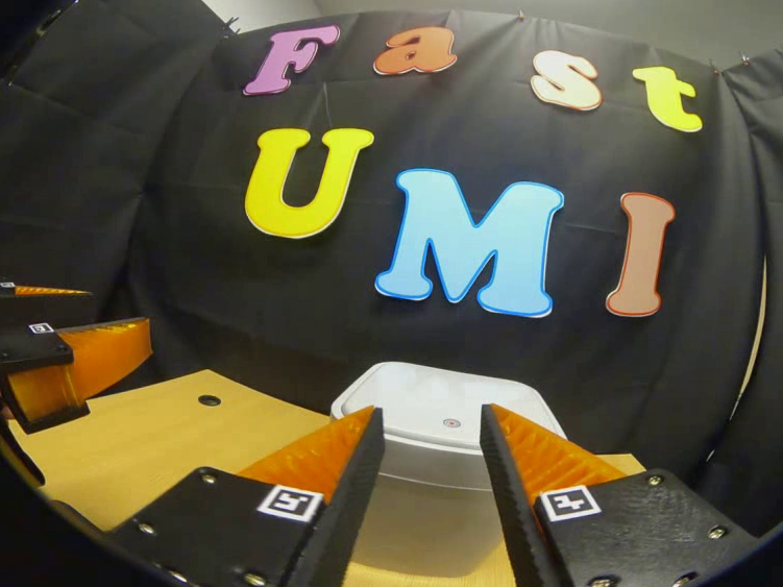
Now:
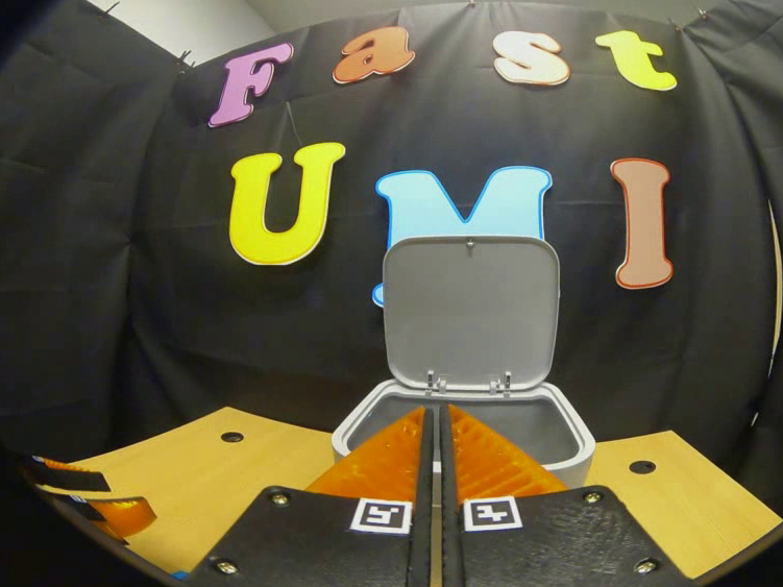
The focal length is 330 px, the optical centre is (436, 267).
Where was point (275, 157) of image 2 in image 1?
[304, 134]
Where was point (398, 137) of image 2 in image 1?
[426, 135]
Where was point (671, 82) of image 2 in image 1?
[697, 125]
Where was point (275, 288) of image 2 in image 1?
[280, 260]
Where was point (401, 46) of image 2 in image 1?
[445, 48]
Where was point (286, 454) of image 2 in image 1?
[258, 424]
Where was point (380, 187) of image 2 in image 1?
[400, 180]
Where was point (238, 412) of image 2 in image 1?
[218, 376]
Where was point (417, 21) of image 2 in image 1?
[464, 26]
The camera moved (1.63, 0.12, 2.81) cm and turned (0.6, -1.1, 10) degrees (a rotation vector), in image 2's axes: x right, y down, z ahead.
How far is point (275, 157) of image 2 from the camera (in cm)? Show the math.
Same point in image 1: (304, 134)
Lens distortion: too large to triangulate
Depth ≈ 65.2 cm
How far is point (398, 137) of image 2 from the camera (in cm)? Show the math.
Same point in image 1: (426, 135)
Lens distortion: too large to triangulate
Depth ≈ 63.2 cm
